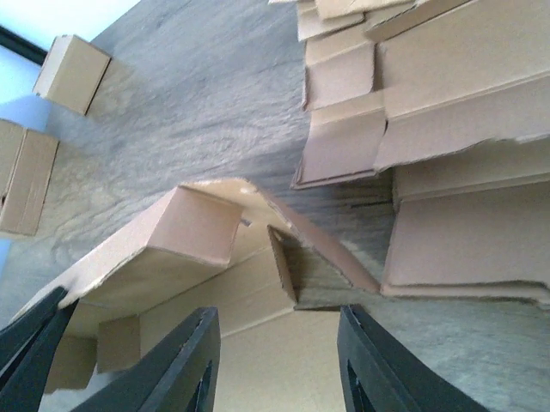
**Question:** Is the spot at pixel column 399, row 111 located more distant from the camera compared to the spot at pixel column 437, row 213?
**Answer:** yes

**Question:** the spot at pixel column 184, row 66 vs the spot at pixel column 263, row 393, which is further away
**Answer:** the spot at pixel column 184, row 66

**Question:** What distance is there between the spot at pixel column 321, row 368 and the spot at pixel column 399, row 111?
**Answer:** 16.6cm

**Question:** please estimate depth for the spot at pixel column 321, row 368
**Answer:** 20.4cm

